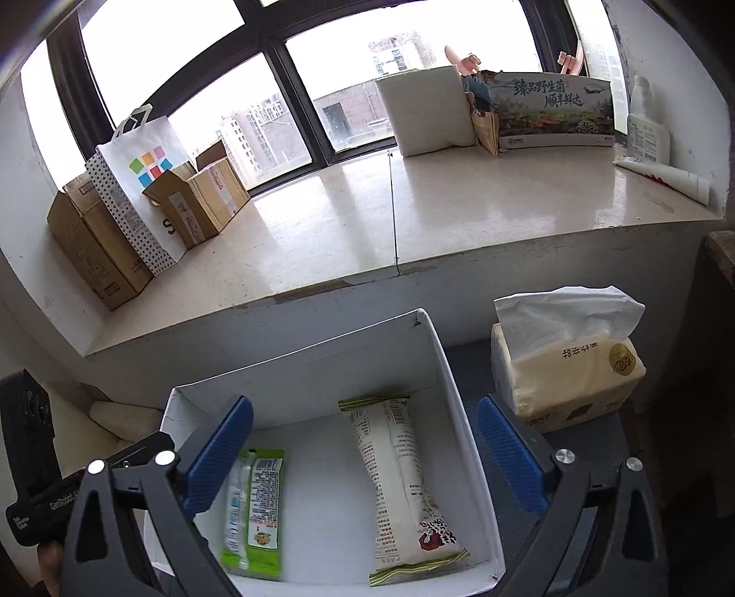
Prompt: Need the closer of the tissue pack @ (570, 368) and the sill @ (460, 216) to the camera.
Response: The tissue pack is nearer.

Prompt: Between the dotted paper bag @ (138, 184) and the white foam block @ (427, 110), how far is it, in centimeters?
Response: Somewhere around 69.3 centimeters.

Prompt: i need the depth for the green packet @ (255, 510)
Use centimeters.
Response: Roughly 24.2 centimeters from the viewpoint.

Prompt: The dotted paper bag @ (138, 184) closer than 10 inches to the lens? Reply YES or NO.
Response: NO.

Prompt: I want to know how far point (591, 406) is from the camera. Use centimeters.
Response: That's 17.6 centimeters.

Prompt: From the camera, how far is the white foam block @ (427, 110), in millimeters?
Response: 430 millimeters or so.

